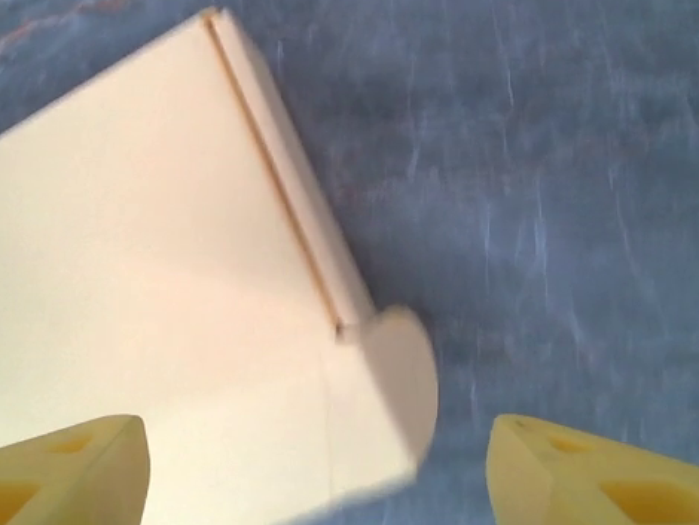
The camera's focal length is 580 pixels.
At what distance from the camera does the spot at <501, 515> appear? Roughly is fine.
0.09 m

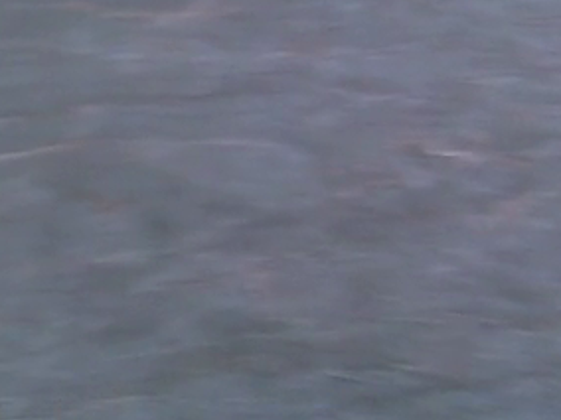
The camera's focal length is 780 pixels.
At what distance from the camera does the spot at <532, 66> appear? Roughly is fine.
0.37 m

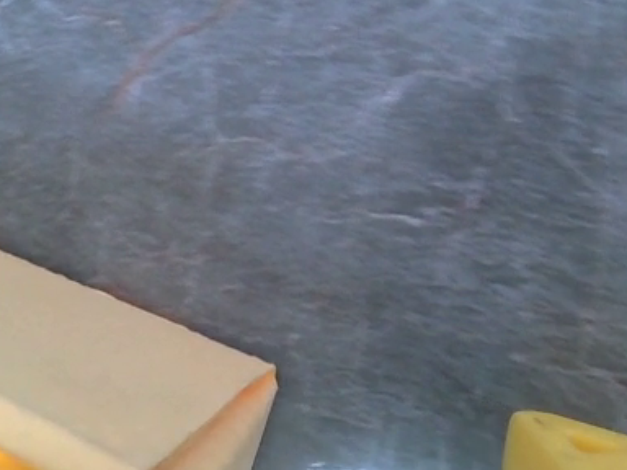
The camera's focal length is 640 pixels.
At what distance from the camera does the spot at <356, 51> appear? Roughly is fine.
0.10 m

